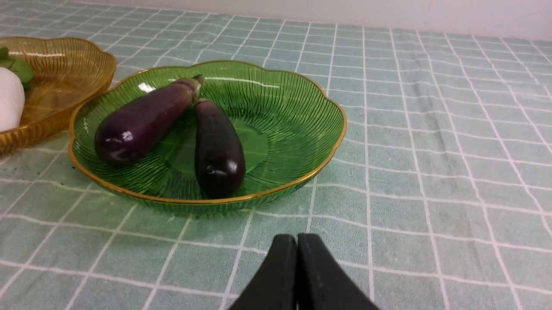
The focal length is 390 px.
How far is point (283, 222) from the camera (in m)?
0.31
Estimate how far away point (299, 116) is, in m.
0.42
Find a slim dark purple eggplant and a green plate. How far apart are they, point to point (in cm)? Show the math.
Slim dark purple eggplant: pixel (135, 127), depth ≈ 34.2 cm
Green plate: pixel (288, 121), depth ≈ 42.6 cm
Offset across the image ≈ 13.5 cm
Depth offset = 42.6 - 34.2 = 8.4 cm
Distance = √(offset across the image² + depth offset²) = √(13.5² + 8.4²) = 15.9 cm
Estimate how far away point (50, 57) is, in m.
0.50
